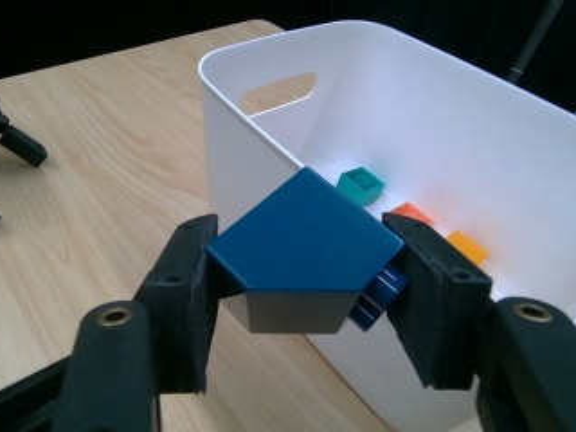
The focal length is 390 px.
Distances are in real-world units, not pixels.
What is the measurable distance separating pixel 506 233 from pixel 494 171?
49 mm

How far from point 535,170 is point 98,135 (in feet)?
1.325

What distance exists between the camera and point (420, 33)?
151.5 cm

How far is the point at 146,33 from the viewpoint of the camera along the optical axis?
1.086 metres

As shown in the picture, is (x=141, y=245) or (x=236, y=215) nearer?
(x=236, y=215)

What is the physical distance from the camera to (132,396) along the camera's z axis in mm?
48

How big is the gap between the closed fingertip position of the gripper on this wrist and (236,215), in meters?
0.171

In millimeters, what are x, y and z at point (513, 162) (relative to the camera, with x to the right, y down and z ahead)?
(162, -38, 290)

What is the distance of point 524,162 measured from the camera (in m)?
0.284

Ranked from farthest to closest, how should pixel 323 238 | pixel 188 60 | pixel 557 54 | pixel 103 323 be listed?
1. pixel 557 54
2. pixel 188 60
3. pixel 323 238
4. pixel 103 323

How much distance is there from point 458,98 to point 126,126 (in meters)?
0.335

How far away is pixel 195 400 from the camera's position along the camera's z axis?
245 mm

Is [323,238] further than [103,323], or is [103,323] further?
[323,238]

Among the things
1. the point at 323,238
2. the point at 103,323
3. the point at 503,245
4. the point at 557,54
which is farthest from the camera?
the point at 557,54

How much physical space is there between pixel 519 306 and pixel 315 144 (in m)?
0.335

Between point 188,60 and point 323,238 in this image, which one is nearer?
point 323,238

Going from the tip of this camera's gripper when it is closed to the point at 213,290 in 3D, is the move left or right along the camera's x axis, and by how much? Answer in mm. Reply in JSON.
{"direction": "left", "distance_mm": 20}

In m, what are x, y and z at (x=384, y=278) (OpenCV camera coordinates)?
(0.021, 0.014, 0.086)

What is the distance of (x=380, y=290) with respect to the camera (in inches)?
3.37

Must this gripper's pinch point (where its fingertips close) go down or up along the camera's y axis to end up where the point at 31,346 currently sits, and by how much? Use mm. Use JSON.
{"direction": "down", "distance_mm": 80}

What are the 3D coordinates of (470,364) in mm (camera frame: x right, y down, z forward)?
(34, 28, 75)

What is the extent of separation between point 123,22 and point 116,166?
83.1 cm

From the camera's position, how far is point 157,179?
37.8 centimetres

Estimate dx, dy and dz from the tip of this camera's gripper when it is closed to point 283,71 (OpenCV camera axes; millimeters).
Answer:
(-7, -123, 197)

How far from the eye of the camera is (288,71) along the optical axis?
313mm

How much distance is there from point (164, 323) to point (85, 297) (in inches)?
9.99

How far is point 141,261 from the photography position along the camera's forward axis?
31.1 centimetres
